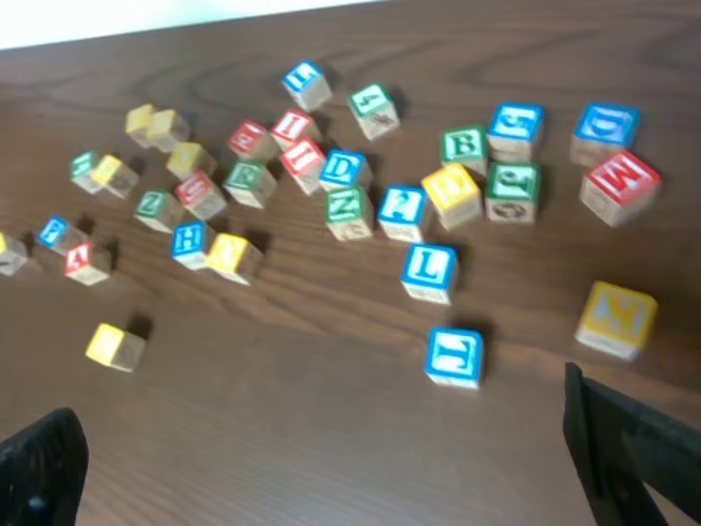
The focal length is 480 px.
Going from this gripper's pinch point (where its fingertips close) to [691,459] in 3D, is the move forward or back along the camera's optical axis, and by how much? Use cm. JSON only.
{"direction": "back", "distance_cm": 2.7}

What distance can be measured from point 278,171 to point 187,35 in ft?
0.912

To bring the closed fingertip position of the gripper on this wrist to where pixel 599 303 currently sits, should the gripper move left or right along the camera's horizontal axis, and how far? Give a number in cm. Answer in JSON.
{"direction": "right", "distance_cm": 15.0}

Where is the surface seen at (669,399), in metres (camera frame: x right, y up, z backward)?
(0.178, -0.077, -0.281)

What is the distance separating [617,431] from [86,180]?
54.0 centimetres

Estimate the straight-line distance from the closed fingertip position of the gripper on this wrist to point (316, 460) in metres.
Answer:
0.250

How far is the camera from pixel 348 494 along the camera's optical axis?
30.9 cm

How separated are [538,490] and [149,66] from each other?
59.8 centimetres

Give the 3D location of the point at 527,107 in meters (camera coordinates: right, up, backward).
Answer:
(0.125, 0.111, -0.348)

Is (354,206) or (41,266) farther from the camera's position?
(41,266)

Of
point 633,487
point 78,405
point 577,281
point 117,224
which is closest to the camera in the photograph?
point 633,487

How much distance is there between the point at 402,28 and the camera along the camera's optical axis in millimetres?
461

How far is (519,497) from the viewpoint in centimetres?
28.2

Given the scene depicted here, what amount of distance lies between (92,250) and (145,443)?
19.1 cm

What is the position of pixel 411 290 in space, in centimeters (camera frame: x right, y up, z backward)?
(4.1, -1.9, -33.4)

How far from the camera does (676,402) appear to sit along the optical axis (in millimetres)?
280

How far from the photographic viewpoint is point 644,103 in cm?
35.8

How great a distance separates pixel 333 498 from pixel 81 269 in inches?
12.15

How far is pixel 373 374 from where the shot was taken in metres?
0.335

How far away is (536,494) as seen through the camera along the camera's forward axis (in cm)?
28.0

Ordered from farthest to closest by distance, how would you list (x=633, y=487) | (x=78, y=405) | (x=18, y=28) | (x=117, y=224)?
(x=18, y=28) > (x=117, y=224) > (x=78, y=405) > (x=633, y=487)

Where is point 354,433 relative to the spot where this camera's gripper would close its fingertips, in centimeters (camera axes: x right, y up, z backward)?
(1.1, -8.1, -22.9)

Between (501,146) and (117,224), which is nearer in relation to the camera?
(501,146)

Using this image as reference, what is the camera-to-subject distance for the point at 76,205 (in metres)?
0.509

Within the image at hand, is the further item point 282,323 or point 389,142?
point 389,142

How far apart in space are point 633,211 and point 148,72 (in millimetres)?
540

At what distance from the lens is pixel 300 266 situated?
0.389m
